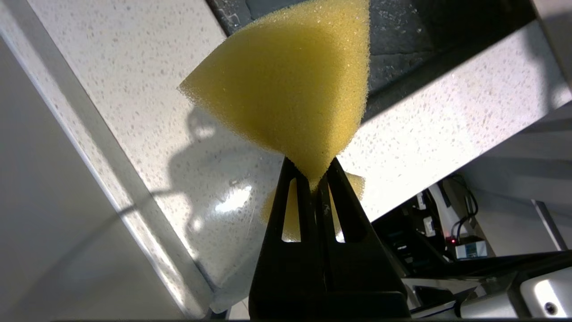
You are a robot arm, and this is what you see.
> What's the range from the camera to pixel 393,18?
52.8cm
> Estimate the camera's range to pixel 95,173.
26.0cm
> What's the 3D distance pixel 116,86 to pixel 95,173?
9.8cm
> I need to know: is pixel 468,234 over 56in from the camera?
no
